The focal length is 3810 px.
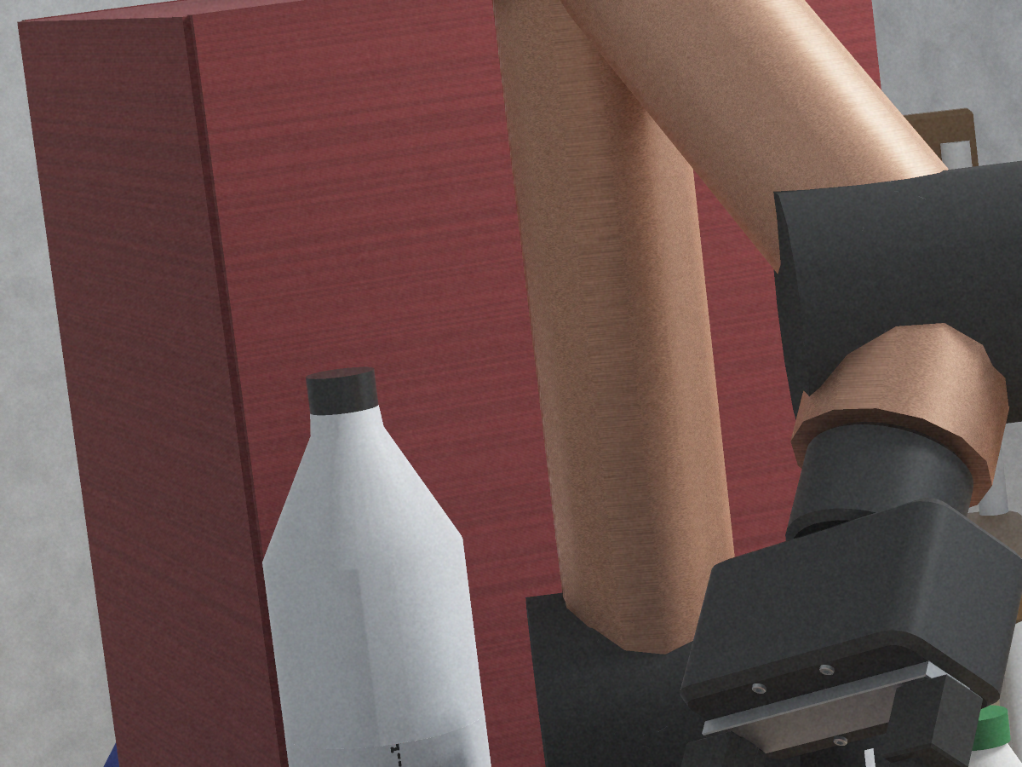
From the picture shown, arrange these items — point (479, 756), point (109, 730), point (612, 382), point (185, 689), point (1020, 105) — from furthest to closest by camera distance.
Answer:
point (1020, 105) > point (109, 730) > point (185, 689) > point (479, 756) > point (612, 382)

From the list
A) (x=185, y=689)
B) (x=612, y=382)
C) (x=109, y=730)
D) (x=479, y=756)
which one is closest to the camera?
(x=612, y=382)

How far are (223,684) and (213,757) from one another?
0.058 meters

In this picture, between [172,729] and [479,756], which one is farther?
[172,729]

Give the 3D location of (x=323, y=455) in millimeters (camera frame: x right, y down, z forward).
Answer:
(-81, 31, 1637)

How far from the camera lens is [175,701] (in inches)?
74.66

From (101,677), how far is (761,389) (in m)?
2.673

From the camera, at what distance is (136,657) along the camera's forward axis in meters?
1.965

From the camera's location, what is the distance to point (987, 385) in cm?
135.4

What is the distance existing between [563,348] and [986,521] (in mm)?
2142

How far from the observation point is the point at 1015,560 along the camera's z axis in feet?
4.282

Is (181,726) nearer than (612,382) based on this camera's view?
No

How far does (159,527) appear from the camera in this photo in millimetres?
1870

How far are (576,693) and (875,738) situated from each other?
17.0 cm

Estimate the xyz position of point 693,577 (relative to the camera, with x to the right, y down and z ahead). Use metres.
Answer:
(0.074, 0.079, 1.551)

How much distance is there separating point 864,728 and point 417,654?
0.353 m

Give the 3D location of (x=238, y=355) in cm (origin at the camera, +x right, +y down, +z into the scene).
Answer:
(-12.1, -1.2, 169.1)

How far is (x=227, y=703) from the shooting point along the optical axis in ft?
5.887

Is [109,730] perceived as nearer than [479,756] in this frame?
No

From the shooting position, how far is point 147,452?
6.132ft

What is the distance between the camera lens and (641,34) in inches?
56.86

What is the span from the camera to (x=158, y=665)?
1920 millimetres

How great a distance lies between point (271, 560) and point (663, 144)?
0.881 ft
